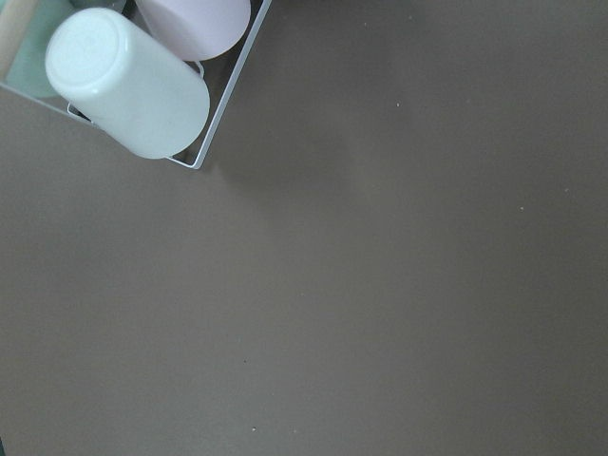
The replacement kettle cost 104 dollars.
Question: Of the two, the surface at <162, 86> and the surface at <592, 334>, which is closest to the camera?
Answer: the surface at <162, 86>

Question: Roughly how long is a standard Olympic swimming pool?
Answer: 50 metres

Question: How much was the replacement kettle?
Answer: 104 dollars

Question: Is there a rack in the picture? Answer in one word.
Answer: Yes

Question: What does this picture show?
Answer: A mostly bare, dark surface with some pale cups lying in a wire rack at the top left.

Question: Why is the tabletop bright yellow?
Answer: It isn't yellow; it's greyish brown.

